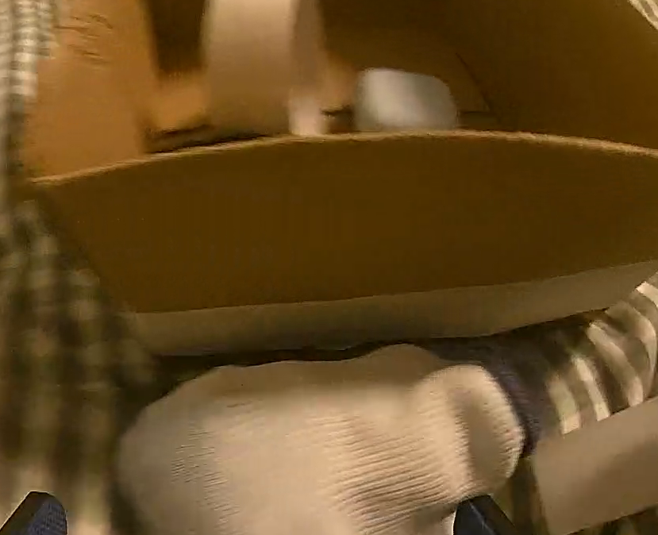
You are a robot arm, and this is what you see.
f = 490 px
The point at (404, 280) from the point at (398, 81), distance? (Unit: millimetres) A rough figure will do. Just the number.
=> 133
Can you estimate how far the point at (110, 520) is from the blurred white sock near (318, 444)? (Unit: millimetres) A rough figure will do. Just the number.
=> 70
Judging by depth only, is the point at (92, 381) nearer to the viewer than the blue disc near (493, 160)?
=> blue disc not visible
